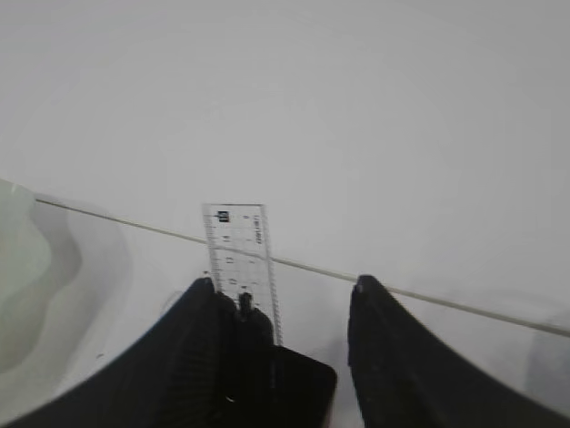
Check if the spot at pixel (546, 66) is closer to camera than the ruler at (243, 264).
[a] Yes [b] No
Answer: b
Please identify which of the spot at pixel (159, 375) and the spot at pixel (216, 229) is nearest the camera.
[a] the spot at pixel (159, 375) [b] the spot at pixel (216, 229)
Answer: a
Is the spot at pixel (224, 96) farther from the camera than the spot at pixel (430, 213), or is it the other way around?
[a] the spot at pixel (224, 96) [b] the spot at pixel (430, 213)
Answer: a
Which one is closer to the lens, the spot at pixel (197, 299) or the spot at pixel (428, 187), in this image?
[a] the spot at pixel (428, 187) [b] the spot at pixel (197, 299)
Answer: b
What distance is there between the ruler at (243, 264) and the spot at pixel (224, 96)?
[a] 24.8 cm [b] 36.8 cm
Answer: b
